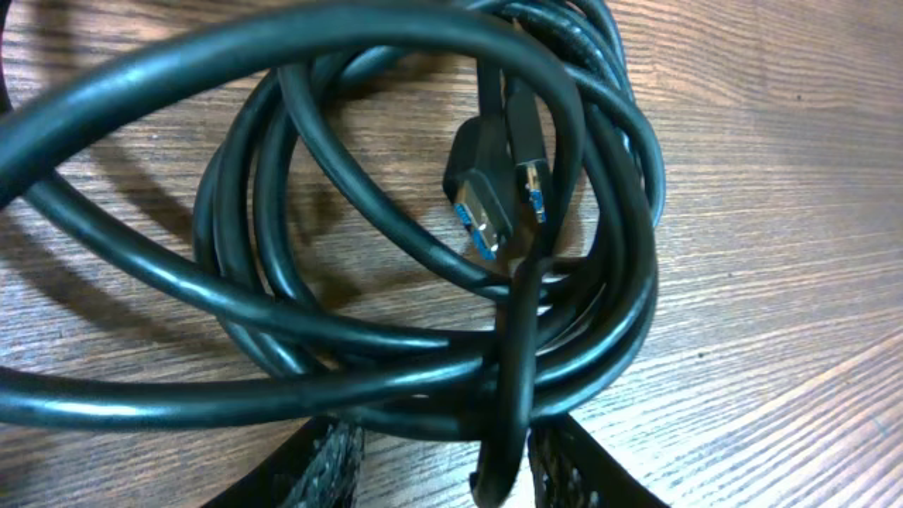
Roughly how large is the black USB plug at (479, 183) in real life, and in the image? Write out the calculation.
Actual size ≈ 3.2 cm
Opposite edges: (467, 121), (494, 259)
Apparent size = √((494 - 467)² + (259 - 121)²) = 141 px
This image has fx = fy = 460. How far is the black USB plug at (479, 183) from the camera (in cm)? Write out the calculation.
Depth = focal length · actual size / apparent size = 460 · 3.2 / 141 = 10.4 cm
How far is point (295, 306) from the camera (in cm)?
7.4
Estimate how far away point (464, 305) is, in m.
0.120
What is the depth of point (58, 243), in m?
0.081
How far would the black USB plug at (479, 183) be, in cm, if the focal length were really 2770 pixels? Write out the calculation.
Depth = focal length · actual size / apparent size = 2770 · 3.2 / 141 = 62.9 cm
